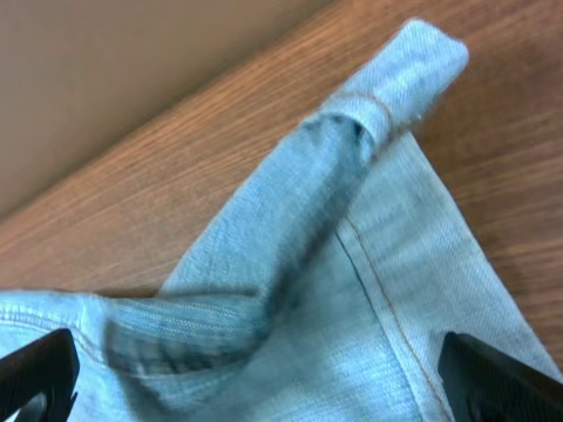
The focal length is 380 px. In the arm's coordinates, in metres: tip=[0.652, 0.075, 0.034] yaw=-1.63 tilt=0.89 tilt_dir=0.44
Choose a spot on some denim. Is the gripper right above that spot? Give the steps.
Denim: pixel (332, 273)
Where the gripper would land: (317, 347)
Error right in the picture ≈ 0.007 m
Error up in the picture ≈ 0.022 m
Picture right, in the arm's axes = (cos(yaw), sin(yaw)) = (cos(-1.63), sin(-1.63)) = (-0.059, -0.998)
Picture up, in the arm's axes = (-sin(yaw), cos(yaw)) = (0.998, -0.059)
Move = error right · picture right + error up · picture up = 0.007 · (-0.059, -0.998) + 0.022 · (0.998, -0.059) = (0.022, -0.008) m
New position = tip + move = (0.652, 0.075) + (0.022, -0.008) = (0.674, 0.067) m
Length of the move = √(0.022² + (-0.008)²) = 0.023 m
Lined up (within 0.02 m)? 0.023 ≥ 0.02, so no
